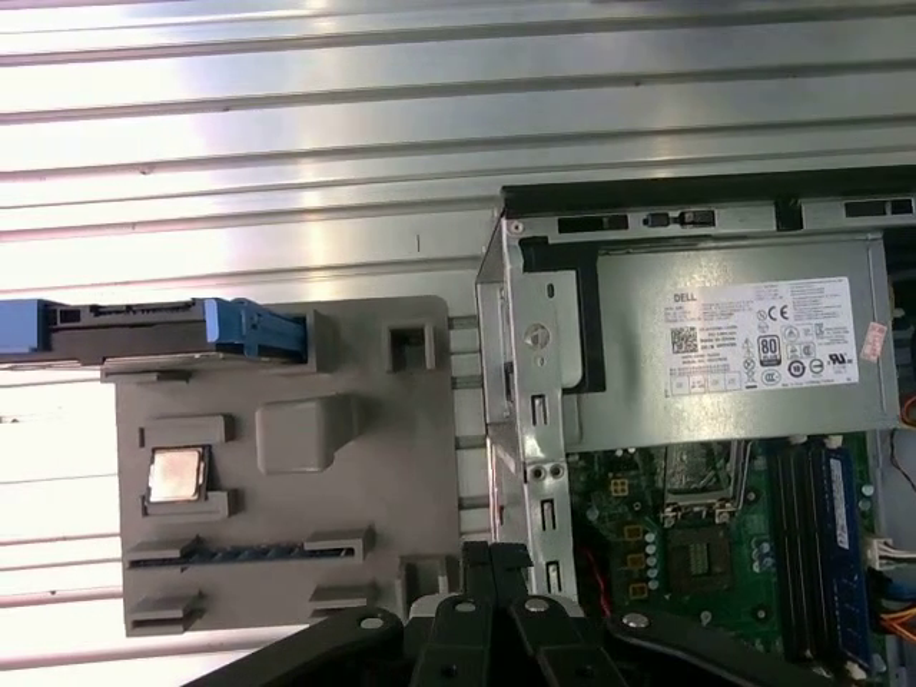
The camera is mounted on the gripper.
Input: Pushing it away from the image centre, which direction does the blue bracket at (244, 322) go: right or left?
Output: left
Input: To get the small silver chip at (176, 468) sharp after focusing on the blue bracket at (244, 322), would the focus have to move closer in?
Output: no
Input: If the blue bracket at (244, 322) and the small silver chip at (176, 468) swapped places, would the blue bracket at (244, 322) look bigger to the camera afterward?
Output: no
